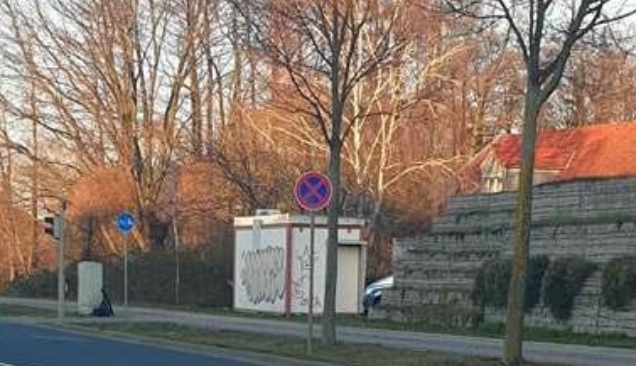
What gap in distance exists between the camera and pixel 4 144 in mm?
52605

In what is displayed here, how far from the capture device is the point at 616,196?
2924 cm

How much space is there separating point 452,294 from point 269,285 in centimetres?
746

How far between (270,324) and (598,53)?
45.6 feet

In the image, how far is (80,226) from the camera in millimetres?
54386

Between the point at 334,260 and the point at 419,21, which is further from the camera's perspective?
the point at 419,21

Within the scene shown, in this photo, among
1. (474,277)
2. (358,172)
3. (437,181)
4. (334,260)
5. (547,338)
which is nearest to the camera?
(334,260)

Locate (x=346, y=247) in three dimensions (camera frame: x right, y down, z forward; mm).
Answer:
(750, 1683, 38260)

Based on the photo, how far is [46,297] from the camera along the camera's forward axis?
54.8m

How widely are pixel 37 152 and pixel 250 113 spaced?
11.8m

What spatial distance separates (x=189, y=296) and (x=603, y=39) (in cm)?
3095

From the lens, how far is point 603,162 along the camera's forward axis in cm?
5898

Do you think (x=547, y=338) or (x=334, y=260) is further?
(x=547, y=338)

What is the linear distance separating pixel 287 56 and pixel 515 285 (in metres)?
6.89

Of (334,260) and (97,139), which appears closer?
(334,260)

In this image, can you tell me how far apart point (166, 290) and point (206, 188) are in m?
4.63

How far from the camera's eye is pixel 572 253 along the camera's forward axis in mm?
29914

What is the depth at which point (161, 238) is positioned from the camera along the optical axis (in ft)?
179

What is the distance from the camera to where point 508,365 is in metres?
19.0

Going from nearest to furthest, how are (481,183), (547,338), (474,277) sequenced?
(547,338) → (474,277) → (481,183)

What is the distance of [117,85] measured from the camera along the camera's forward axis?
51801mm

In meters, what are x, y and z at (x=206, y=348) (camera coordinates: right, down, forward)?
(-1.87, 2.78, 24.43)

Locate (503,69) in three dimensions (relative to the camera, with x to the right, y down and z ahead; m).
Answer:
(6.53, -3.98, 51.42)
